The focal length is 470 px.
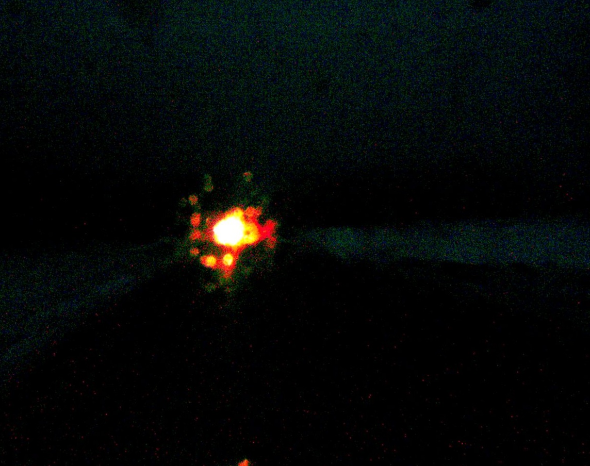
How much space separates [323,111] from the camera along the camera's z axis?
1029 mm

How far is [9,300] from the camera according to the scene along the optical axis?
50.2 ft

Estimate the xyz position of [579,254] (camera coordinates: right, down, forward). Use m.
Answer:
(10.39, 0.79, 19.25)

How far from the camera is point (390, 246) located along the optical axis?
31.5m

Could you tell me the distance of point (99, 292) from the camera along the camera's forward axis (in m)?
13.7

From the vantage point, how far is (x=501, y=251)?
69.0ft

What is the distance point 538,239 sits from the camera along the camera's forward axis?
2932 centimetres

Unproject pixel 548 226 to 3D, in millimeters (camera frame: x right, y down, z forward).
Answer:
(21341, -586, 44056)

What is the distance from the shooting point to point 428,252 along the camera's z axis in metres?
24.1

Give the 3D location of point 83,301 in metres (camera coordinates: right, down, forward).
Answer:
(-5.78, 1.87, 12.17)

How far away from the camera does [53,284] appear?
61.8ft

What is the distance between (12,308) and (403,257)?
1756 cm

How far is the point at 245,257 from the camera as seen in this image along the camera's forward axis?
2482cm
